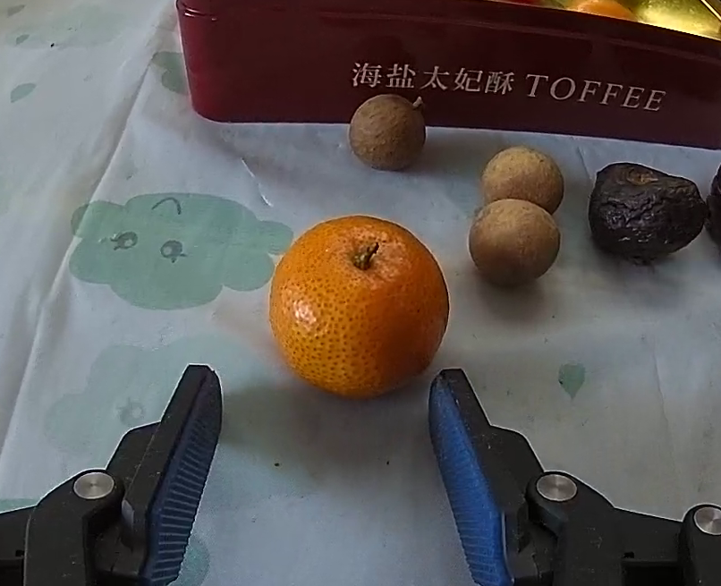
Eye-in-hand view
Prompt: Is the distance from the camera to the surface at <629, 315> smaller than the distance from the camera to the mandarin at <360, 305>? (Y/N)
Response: N

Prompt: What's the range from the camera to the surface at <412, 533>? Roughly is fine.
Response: Roughly 11 cm from the viewpoint.

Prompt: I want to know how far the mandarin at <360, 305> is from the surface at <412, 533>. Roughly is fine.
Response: The distance is about 5 cm.

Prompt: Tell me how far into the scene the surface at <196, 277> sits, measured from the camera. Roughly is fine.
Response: Roughly 15 cm from the viewpoint.

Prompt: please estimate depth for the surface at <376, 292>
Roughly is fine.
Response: It's about 11 cm away.

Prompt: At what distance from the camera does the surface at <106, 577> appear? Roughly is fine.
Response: 6 cm.

